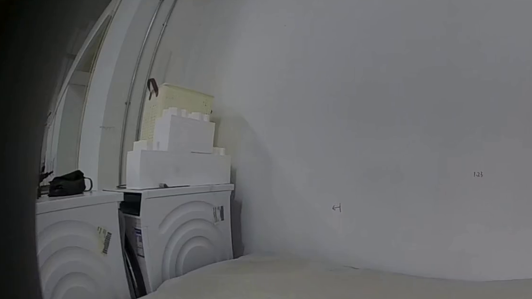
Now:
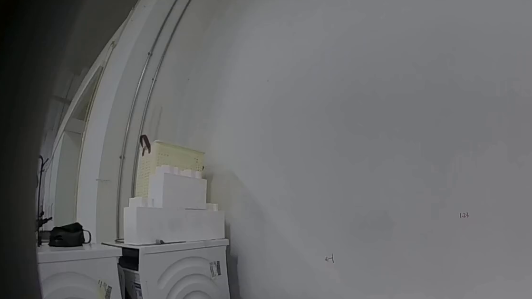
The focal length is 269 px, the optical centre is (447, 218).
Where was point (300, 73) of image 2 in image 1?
[319, 19]
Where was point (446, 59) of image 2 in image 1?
[473, 16]
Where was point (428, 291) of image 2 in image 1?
[434, 247]
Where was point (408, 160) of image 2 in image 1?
[426, 113]
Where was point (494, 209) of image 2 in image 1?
[508, 171]
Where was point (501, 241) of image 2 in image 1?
[512, 204]
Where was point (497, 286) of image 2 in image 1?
[503, 249]
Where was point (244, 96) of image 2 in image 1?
[259, 40]
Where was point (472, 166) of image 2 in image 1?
[491, 126]
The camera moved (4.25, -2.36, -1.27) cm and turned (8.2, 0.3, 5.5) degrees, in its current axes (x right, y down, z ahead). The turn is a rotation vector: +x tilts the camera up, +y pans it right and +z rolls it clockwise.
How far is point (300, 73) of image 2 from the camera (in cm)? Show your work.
Same point in image 1: (319, 19)
Lens distortion: too large to triangulate
Depth ≈ 124.3 cm
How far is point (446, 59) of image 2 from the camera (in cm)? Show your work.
Same point in image 1: (473, 16)
Lens distortion: too large to triangulate
Depth ≈ 122.5 cm
